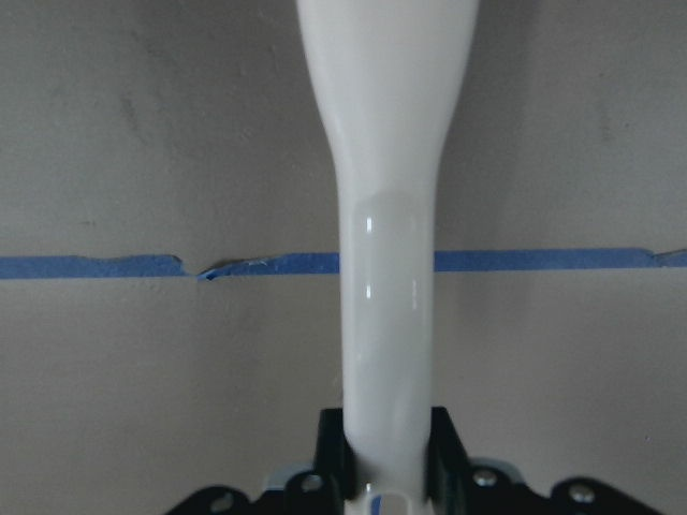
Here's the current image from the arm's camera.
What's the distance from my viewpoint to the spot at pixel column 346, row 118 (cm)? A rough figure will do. 11 cm.
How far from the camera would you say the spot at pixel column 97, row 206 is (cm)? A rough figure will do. 18 cm.
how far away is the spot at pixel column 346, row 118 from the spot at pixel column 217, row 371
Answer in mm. 149 mm.
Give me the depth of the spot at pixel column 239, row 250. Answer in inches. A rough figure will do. 8 in.
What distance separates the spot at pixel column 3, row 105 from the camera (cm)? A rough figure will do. 16 cm.
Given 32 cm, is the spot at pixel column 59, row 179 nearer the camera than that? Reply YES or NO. YES.
